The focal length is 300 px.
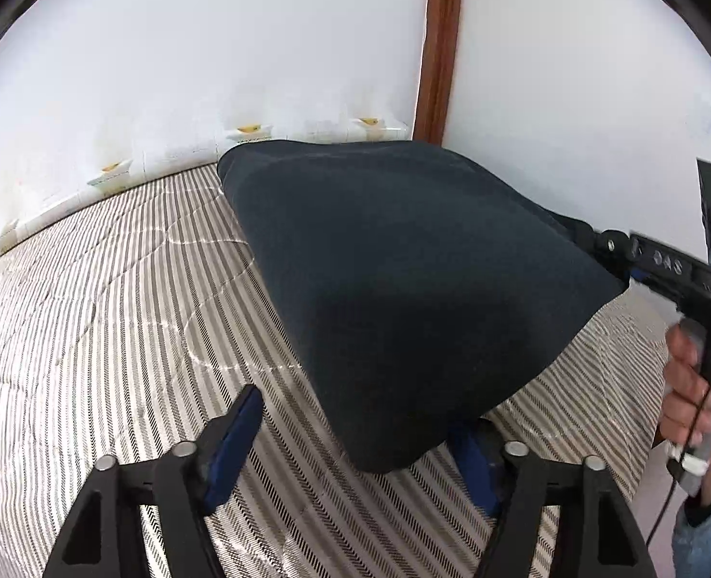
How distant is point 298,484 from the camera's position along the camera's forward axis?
0.113 metres

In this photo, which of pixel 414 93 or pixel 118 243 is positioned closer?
pixel 118 243

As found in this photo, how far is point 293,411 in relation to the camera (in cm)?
14.2

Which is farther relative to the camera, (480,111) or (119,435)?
(480,111)

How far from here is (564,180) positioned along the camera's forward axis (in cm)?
43.2

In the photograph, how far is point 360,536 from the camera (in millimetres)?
95

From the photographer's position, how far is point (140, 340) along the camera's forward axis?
0.531 ft

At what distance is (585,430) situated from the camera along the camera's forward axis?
13.2cm

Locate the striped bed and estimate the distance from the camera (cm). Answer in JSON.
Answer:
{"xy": [113, 315], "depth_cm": 17.3}

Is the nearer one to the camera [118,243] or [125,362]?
[125,362]

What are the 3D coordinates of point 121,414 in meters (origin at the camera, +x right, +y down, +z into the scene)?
(-0.136, 0.071, 0.120)

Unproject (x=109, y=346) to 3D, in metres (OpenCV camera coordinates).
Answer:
(-0.173, 0.037, 0.152)

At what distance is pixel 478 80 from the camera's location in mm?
483

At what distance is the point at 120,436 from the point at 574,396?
0.287m

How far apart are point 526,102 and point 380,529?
2.172 ft

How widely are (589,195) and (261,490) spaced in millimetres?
617

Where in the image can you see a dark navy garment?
(402, 266)

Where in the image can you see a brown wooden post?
(439,54)

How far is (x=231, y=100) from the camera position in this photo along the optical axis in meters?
0.398

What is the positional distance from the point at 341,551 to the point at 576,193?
0.610 m
